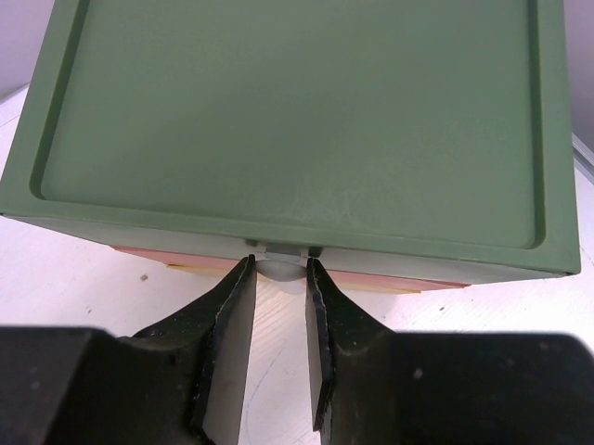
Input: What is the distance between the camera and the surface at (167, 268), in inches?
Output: 13.0 in.
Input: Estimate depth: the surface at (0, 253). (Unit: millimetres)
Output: 334 mm.
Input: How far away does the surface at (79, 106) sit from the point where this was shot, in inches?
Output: 4.9 in.
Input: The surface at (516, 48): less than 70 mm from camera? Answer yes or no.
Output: No.
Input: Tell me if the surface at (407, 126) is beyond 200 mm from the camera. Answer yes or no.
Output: No.
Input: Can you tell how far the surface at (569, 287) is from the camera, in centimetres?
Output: 32.2 cm.
